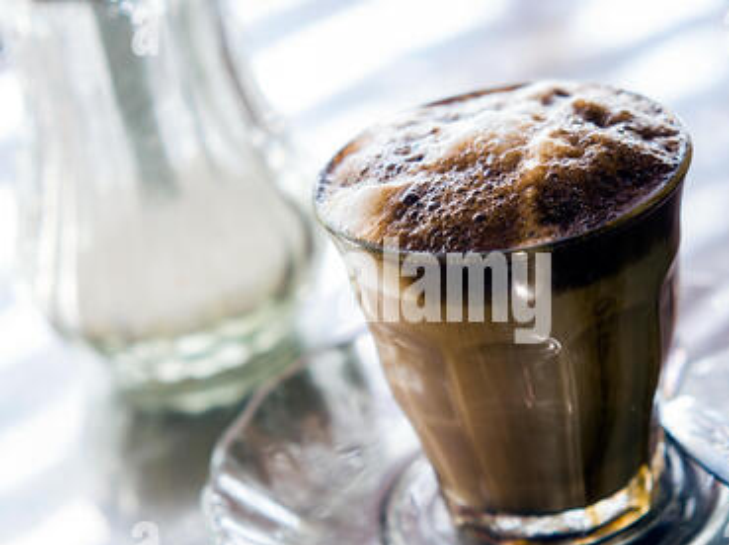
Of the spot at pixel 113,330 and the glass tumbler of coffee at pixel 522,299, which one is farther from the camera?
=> spot at pixel 113,330
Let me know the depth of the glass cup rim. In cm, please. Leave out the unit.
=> 34.1
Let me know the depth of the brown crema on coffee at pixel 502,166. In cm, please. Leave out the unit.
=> 36.1
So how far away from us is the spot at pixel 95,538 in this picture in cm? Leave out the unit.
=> 44.0
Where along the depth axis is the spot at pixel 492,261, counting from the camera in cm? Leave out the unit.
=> 34.4
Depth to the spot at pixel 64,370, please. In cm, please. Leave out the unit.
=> 51.8
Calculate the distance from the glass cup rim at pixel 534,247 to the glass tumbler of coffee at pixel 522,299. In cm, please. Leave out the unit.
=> 1.5
